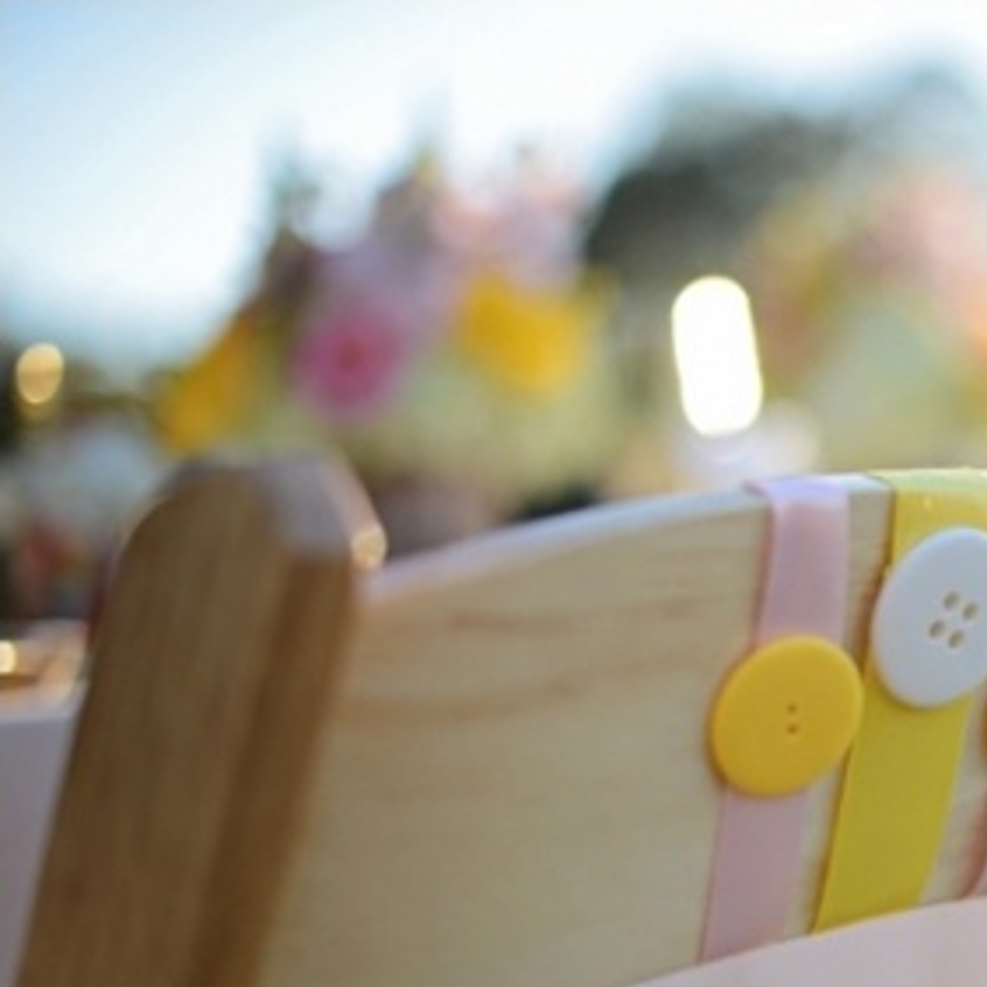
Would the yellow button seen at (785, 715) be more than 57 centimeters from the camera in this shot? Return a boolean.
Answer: true
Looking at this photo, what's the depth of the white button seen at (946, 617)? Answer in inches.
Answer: Approximately 38.2 inches.
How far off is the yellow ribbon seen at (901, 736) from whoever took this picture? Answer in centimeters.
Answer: Estimated at 98.7 centimeters.
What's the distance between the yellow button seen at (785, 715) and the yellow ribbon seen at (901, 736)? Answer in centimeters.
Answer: Roughly 5.0 centimeters in a straight line.
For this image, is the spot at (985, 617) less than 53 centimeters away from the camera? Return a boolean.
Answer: false
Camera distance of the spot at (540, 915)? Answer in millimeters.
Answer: Roughly 920 millimeters.
